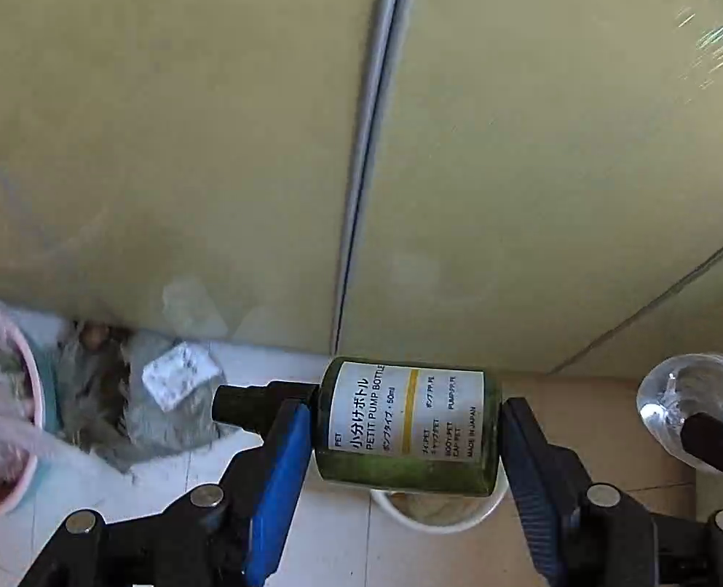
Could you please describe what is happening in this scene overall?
A gripper with black and blue fingers is holding a small green pump bottle on its side, with its white label facing the camera. Behind it are large yellowish panels above a pale tiled floor. A white round container, a clear object at the right, a grey furry-looking item and part of a pink-rimmed container are also in view.
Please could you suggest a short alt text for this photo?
Gripper holding a green pump bottle
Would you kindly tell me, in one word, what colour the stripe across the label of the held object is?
Yellow
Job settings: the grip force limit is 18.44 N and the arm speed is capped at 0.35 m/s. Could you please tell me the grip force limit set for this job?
The grip force limit is 18.44 N.
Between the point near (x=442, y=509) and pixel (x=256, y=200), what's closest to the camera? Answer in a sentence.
Comparing the point near (x=442, y=509) with pixel (x=256, y=200), the nearer to the camera is pixel (x=256, y=200).
